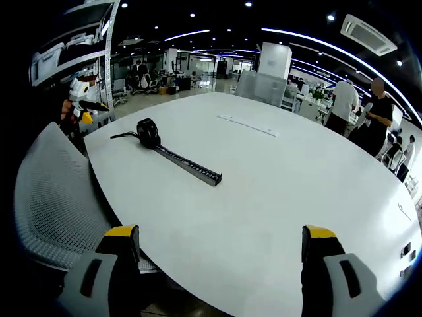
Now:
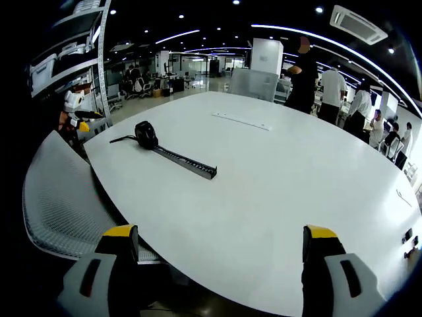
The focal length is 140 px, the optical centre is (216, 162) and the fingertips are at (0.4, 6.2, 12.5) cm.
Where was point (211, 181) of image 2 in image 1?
[214, 188]
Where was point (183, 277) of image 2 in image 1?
[178, 286]
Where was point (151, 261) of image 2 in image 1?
[148, 270]
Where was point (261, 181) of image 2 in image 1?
[266, 189]
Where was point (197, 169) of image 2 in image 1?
[200, 174]
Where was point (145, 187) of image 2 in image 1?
[144, 190]
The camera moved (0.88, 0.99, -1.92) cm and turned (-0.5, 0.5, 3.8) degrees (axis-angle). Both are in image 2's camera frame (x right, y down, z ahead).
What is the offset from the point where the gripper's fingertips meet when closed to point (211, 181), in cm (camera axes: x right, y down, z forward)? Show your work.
Same point in image 1: (214, 188)
Lens distortion: small
Without the rotation = (214, 188) rotated by (0.5, -0.5, -3.8) degrees = (214, 187)
Parallax in y = 187 - 181 = 6 px, too small to triangulate
Depth by eye ≈ 33.4 cm
Right of the camera = (x - centre x) · depth / focal length = (211 - 216) · 33.4 / 140 = -1.2 cm
Down from the camera = (y - centre y) · depth / focal length = (181 - 162) · 33.4 / 140 = 4.5 cm
Offset = (right, down, depth) - fingertips = (-1.2, 4.5, 33.4) - (0.4, 6.2, 12.5) = (-1.6, -1.7, 20.9) cm
Between the fingers? no
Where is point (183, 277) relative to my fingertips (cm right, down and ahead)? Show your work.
Same point in image 1: (178, 286)
Lens distortion: too large to triangulate
Depth by eye ≈ 17.3 cm
Right of the camera ≈ -5.5 cm
Down from the camera ≈ 19.3 cm
Offset = (right, down, depth) - fingertips = (-5.5, 19.3, 17.3) - (0.4, 6.2, 12.5) = (-5.9, 13.1, 4.8) cm
Between the fingers? no
